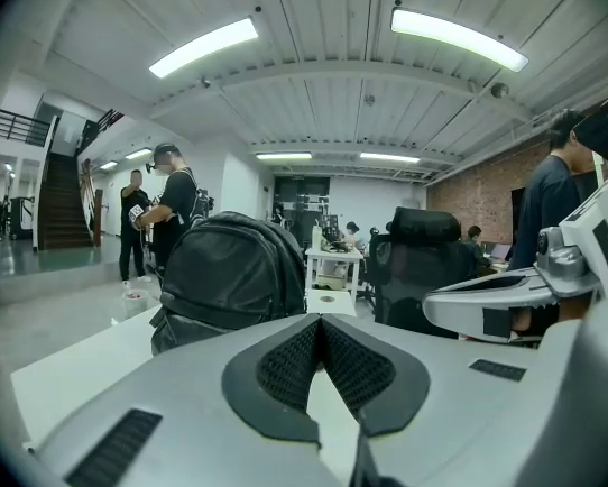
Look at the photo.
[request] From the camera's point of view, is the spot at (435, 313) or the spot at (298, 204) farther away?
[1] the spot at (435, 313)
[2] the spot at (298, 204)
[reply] 2
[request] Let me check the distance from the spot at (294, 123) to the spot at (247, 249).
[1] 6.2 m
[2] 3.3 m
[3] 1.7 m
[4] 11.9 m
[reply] 2
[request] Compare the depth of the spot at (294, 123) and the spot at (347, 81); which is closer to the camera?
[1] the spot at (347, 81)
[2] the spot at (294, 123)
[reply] 1
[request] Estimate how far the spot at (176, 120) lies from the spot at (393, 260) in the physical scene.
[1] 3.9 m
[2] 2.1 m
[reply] 1
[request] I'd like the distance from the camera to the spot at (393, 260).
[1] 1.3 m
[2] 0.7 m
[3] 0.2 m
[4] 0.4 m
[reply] 2
